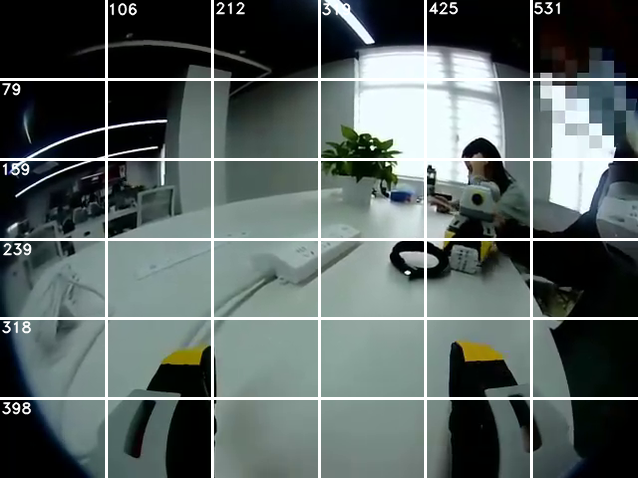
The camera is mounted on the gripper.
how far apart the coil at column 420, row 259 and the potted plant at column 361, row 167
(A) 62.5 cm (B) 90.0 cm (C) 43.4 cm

A

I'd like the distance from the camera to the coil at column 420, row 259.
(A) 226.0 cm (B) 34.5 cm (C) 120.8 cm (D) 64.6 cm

B

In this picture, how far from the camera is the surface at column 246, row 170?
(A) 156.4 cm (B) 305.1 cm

B

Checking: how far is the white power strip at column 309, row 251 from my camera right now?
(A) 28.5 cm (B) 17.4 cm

A

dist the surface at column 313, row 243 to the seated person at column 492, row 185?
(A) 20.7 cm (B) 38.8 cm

B

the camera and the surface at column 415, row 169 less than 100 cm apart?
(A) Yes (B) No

B

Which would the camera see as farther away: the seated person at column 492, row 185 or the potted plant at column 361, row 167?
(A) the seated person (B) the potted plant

B

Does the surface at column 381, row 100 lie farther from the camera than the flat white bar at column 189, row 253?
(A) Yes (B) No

A

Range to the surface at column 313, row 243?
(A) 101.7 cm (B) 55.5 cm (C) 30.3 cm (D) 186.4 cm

C

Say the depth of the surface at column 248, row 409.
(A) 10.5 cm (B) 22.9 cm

A

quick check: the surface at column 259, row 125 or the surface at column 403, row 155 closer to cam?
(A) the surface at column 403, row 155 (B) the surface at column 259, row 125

A

